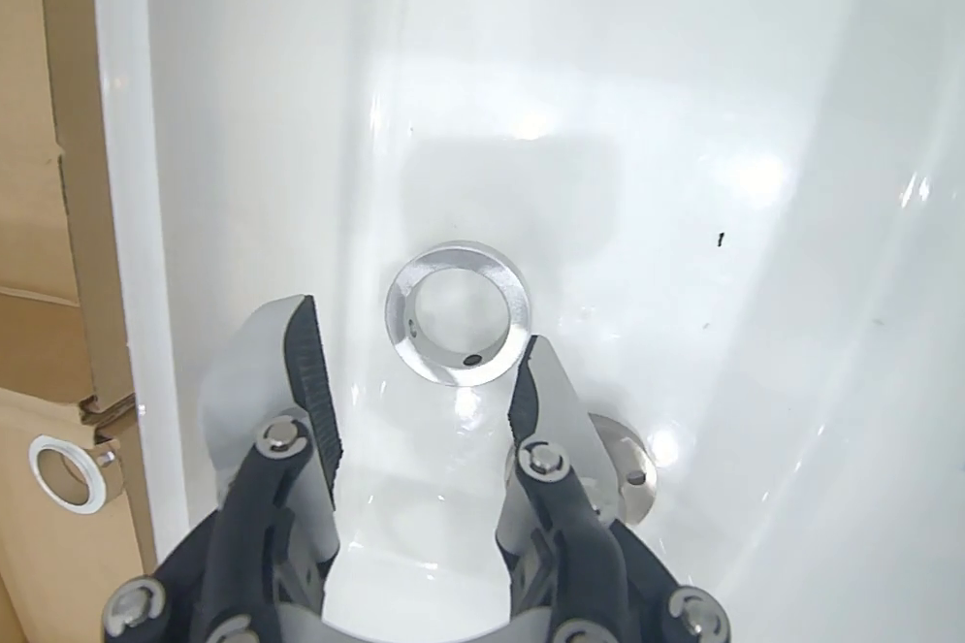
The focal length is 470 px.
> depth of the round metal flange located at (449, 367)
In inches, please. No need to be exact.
Approx. 7in
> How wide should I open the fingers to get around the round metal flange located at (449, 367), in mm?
Approx. 50mm
